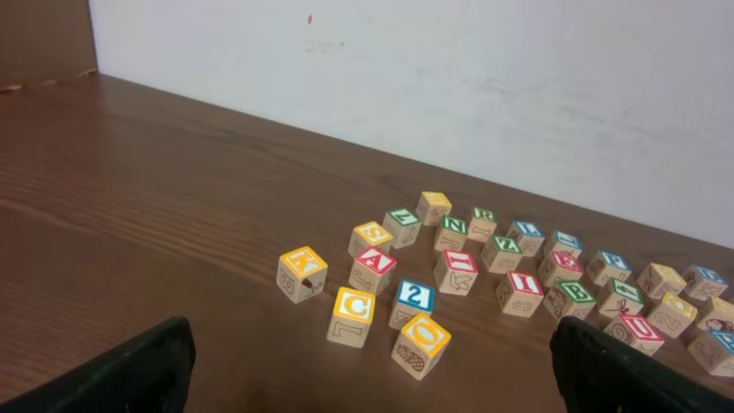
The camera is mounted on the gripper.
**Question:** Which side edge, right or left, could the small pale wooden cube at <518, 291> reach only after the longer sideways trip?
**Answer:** Left

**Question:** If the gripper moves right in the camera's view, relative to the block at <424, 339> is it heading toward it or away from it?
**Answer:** Toward it

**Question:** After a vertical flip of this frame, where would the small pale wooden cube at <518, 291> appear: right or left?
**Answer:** Right

